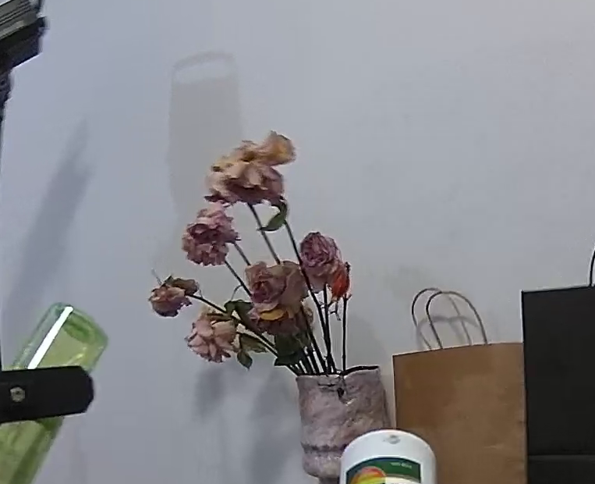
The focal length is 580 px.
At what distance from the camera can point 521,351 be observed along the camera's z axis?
2.270 ft

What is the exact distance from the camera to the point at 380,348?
0.878 metres

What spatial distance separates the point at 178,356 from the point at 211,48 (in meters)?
0.639

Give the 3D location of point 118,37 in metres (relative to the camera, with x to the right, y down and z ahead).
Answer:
(-0.472, -0.549, 1.410)

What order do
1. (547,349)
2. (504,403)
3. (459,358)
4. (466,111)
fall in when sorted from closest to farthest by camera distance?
(547,349), (504,403), (459,358), (466,111)

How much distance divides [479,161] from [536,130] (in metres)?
0.096

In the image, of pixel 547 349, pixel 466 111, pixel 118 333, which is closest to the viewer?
pixel 547 349

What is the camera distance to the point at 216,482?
106.2 cm

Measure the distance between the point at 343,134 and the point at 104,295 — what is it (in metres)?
0.695

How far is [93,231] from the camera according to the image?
4.476ft

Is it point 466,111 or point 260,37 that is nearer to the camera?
point 466,111

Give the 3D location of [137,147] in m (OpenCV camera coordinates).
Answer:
(-0.366, -0.225, 1.294)

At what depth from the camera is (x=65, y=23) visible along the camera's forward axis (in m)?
1.617

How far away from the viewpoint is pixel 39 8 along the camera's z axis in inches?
44.13

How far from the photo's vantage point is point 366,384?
787 mm

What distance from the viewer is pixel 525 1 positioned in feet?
2.615

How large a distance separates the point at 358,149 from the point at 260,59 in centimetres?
31.1

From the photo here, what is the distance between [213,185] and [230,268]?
286mm

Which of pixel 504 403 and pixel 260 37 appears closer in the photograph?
pixel 504 403

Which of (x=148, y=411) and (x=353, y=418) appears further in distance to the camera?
(x=148, y=411)

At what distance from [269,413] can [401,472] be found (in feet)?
2.991

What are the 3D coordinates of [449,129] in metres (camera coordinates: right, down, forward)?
(0.221, -0.176, 0.849)

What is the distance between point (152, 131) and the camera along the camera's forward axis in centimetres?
126.7
